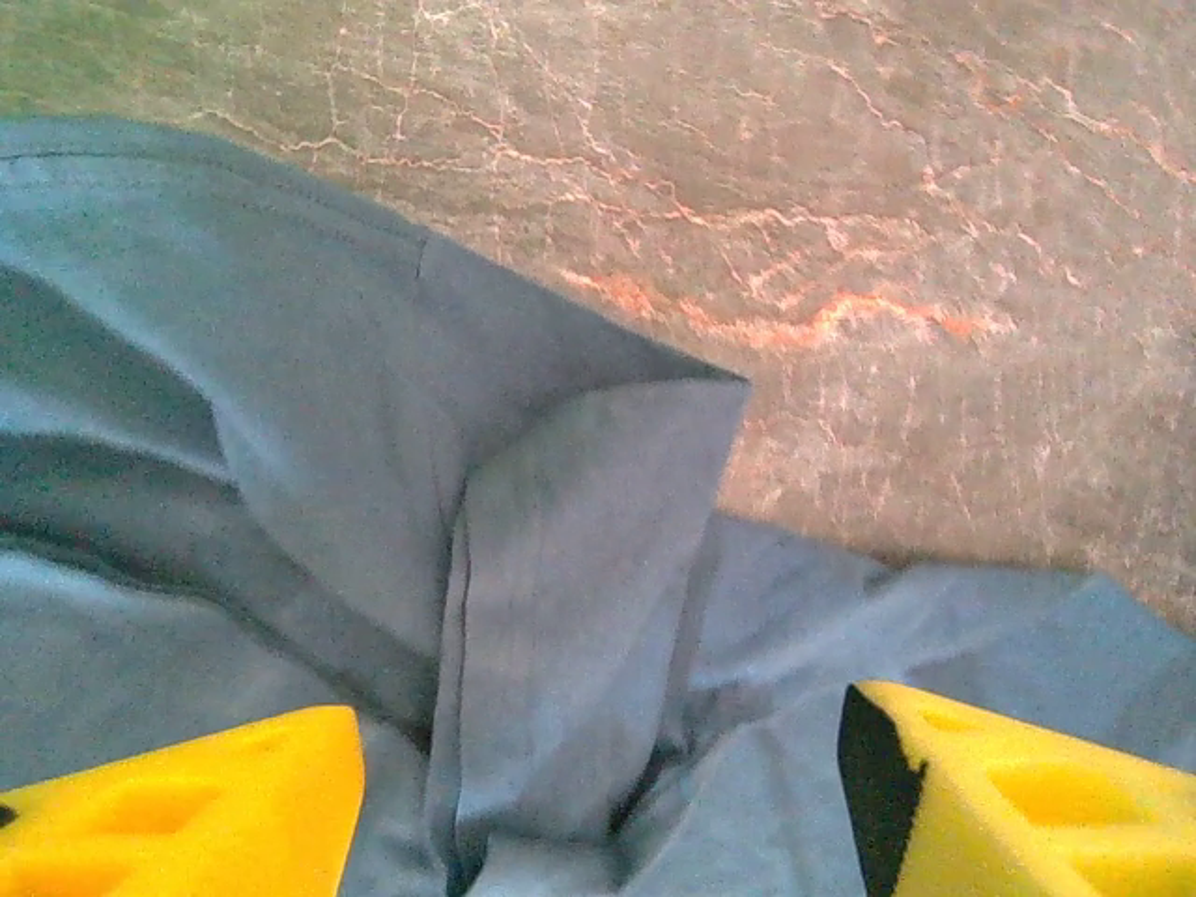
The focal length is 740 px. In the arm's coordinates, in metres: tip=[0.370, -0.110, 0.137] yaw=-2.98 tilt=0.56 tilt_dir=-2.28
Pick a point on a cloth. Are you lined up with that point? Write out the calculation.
Cloth: at (322, 458)
Going straight down, the gripper lands at: (411, 537)
Error right in the picture ≈ -0.022 m
Error up in the picture ≈ 0.024 m
Picture right, in the arm's axes = (cos(yaw), sin(yaw)) = (cos(-2.98), sin(-2.98)) = (-0.987, -0.161)
Picture up, in the arm's axes = (-sin(yaw), cos(yaw)) = (0.161, -0.987)
Move = error right · picture right + error up · picture up = -0.022 · (-0.987, -0.161) + 0.024 · (0.161, -0.987) = (0.026, -0.020) m
Target = tip + move = (0.370, -0.110) + (0.026, -0.020) = (0.396, -0.130) m
Length of the move = √(0.026² + (-0.020)²) = 0.033 m
Lined up (within 0.02 m)? 0.033 ≥ 0.02, so no
